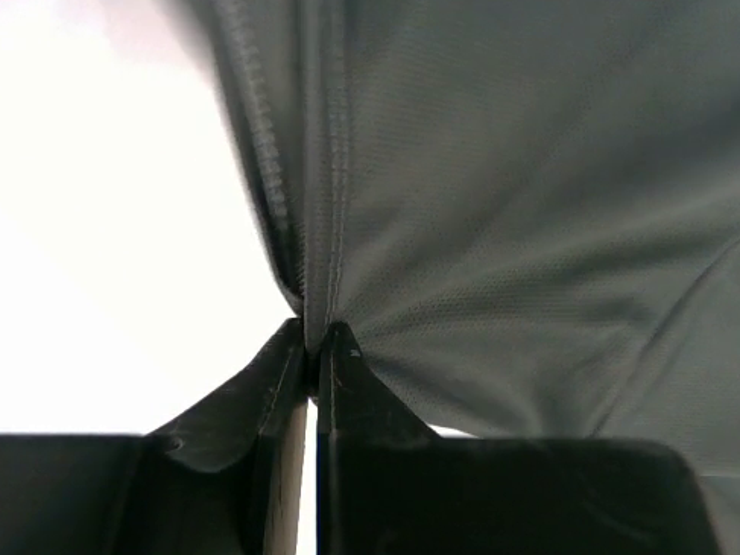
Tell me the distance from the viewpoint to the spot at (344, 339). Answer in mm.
The camera is 127 mm from the spot at (344, 339).
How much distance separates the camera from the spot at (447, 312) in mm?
Depth: 181 mm.
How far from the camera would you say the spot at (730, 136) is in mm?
It's about 178 mm away.
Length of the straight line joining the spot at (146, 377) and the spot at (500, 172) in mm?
Around 136 mm.
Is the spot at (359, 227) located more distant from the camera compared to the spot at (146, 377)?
no
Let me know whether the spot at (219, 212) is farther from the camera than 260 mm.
no
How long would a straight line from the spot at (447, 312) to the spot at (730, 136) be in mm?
Just about 98 mm.
